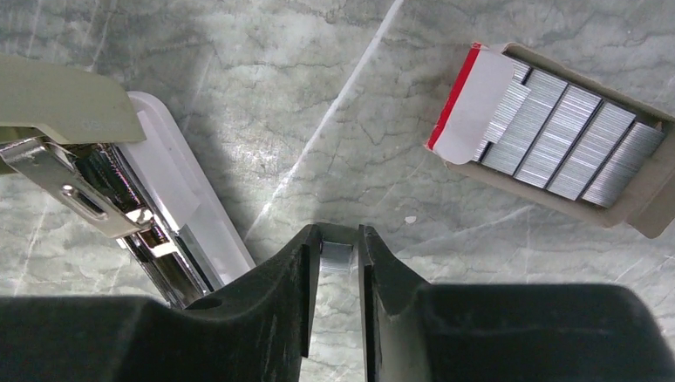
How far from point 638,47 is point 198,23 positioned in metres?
0.140

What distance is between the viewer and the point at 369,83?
0.412 feet

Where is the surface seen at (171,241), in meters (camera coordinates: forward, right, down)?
(0.124, -0.054, 0.016)

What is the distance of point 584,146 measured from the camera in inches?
4.87

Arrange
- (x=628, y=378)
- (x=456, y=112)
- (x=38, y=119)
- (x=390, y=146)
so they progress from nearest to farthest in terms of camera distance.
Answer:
(x=628, y=378), (x=38, y=119), (x=456, y=112), (x=390, y=146)

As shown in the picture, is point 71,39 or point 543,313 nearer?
point 543,313

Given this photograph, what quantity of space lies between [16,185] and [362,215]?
0.445ft

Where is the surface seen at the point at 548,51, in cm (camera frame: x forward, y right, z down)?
(11.7, 6.8, -4.5)

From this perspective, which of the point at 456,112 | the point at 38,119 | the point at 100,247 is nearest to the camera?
the point at 38,119

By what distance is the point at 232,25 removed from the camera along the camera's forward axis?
0.394 ft

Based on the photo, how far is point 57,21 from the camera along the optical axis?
0.403ft

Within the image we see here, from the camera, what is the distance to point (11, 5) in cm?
12.2

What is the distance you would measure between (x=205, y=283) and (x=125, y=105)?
0.063 metres

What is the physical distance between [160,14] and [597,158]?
152 millimetres

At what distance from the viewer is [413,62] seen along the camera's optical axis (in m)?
0.122

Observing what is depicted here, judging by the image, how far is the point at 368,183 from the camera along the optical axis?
142 mm

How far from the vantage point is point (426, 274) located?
0.159 metres

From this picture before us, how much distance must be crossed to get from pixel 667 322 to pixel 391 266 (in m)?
0.157

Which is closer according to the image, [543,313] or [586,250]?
[543,313]

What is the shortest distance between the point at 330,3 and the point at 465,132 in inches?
2.24

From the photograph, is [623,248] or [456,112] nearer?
[456,112]

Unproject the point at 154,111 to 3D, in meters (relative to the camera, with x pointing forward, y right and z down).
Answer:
(0.125, -0.059, -0.026)

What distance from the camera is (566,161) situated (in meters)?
0.127
